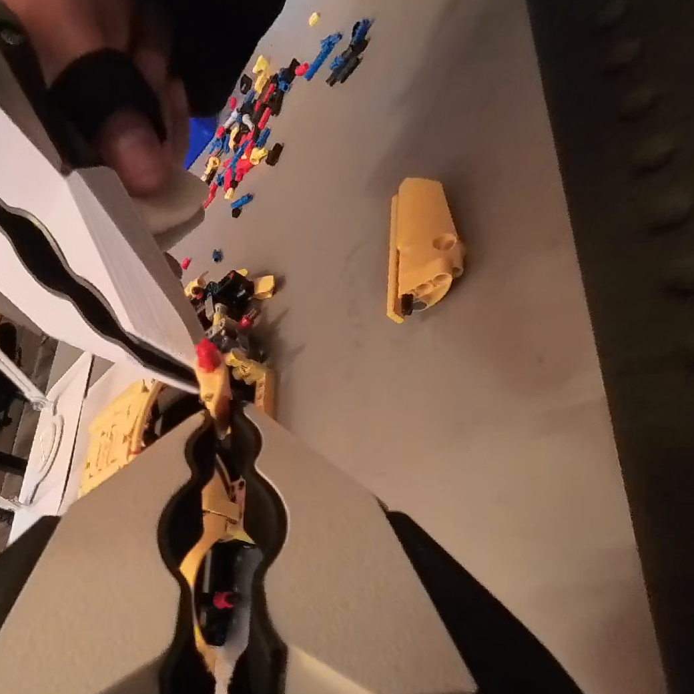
Q: how much farther is the point at (381, 237) compared to the point at (309, 504)
A: About 7.8 in.
Q: Along the viewing direction, how far away is the point at (617, 640)?
A: Roughly 5.7 in from the viewpoint.
Q: I want to know how far the point at (560, 497) is from the camera.
A: Estimated at 6.8 in.
Q: what's the real distance the point at (617, 640) to the point at (475, 633)
A: Approximately 3.8 in.
